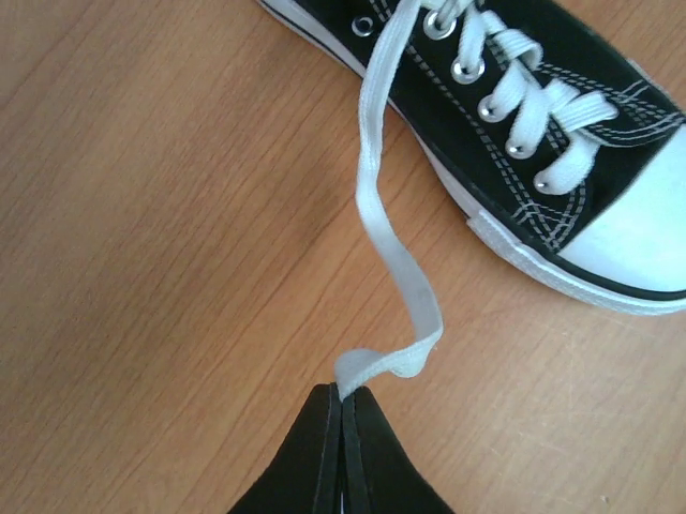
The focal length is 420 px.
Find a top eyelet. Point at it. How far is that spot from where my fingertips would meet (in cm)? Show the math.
Where the fingertips would meet: pixel (342, 410), depth ≈ 9.5 cm
Top eyelet: pixel (434, 32), depth ≈ 14.0 cm
Ahead = object depth − fingertip depth = 14.0 − 9.5 = 4.5 cm
Right of the fingertips ≈ 3.2 cm
Down from the fingertips ≈ -11.1 cm
Total distance = √(ahead² + right² + down²) = √(4.5² + 3.2² + (-11.1)²) = 12.4 cm
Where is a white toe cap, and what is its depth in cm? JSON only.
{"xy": [632, 245], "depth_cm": 14.8}
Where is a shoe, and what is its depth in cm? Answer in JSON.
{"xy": [555, 149], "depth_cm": 14.3}
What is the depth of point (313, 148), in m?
0.19
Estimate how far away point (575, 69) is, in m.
0.16
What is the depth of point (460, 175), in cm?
16.4
